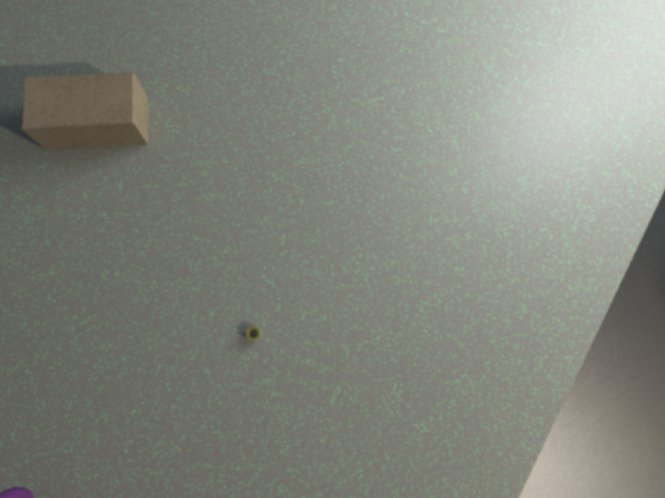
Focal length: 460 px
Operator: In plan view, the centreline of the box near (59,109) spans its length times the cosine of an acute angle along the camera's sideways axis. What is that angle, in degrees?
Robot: 5 deg
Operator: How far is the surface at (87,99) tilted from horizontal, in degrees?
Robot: 0 deg
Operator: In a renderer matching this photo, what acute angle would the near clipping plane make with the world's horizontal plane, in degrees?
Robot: 15 deg
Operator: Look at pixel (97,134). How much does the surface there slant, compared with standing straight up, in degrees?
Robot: 0 deg
